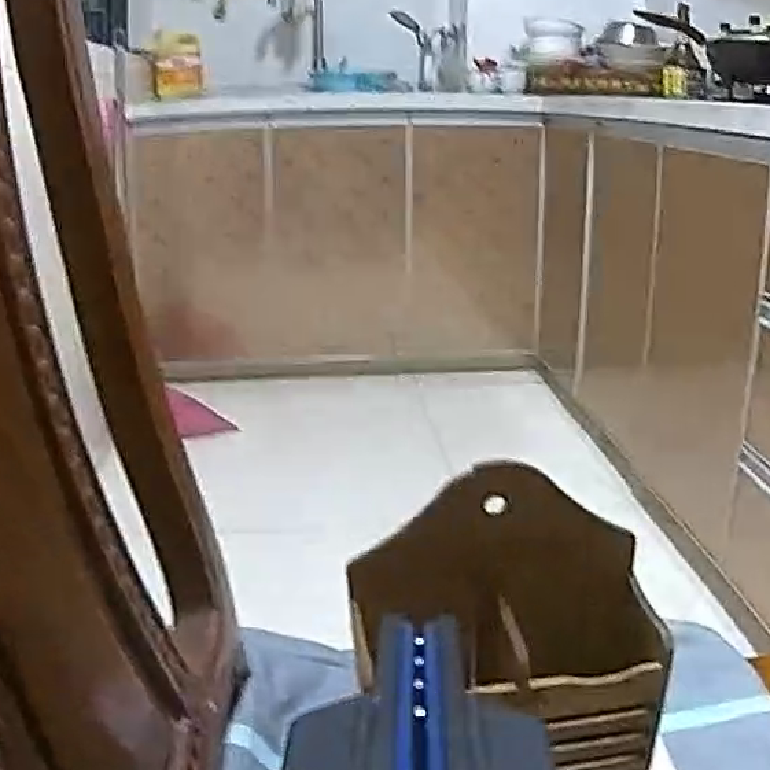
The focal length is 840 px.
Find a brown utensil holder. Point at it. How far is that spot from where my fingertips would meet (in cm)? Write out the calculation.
Where the fingertips would meet: pixel (413, 642), depth ≈ 13.1 cm
Brown utensil holder: pixel (562, 638), depth ≈ 41.6 cm
Forward = object depth - fingertip depth = 41.6 - 13.1 = 28.5 cm
Right of the fingertips ≈ 7.6 cm
Down from the fingertips ≈ 7.6 cm
Straight-line distance = sqrt(forward^2 + right^2 + down^2) = sqrt(28.5^2 + 7.6^2 + 7.6^2) = 30.5 cm
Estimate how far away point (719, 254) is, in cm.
129.2
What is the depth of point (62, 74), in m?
0.360
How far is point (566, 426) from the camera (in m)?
2.080
